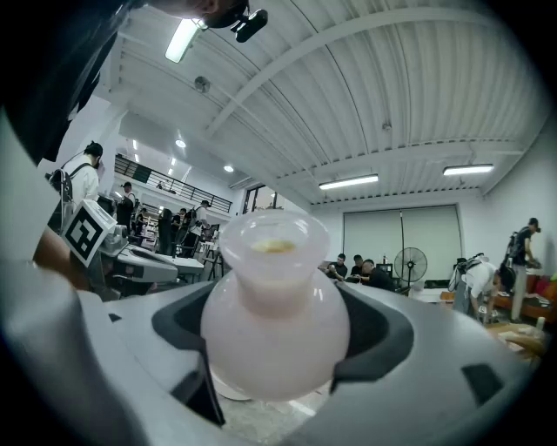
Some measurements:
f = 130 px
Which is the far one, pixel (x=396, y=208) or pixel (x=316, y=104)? Pixel (x=396, y=208).
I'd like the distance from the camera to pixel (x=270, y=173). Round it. ~3.0m.
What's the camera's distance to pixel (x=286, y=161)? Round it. ~2.5m.
